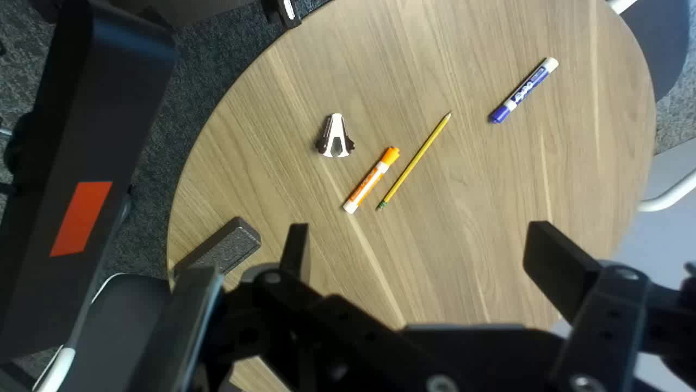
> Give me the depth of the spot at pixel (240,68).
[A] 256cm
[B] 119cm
[B]
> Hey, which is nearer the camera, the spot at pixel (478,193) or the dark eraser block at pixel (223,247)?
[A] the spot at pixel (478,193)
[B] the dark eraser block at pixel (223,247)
[B]
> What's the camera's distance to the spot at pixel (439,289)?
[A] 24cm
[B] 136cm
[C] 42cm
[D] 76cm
[D]
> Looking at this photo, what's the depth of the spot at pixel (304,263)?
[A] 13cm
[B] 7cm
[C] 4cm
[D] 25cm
[A]
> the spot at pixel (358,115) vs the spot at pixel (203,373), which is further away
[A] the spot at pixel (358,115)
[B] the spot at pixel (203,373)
[A]
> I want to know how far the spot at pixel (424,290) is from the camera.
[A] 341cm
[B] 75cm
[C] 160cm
[B]
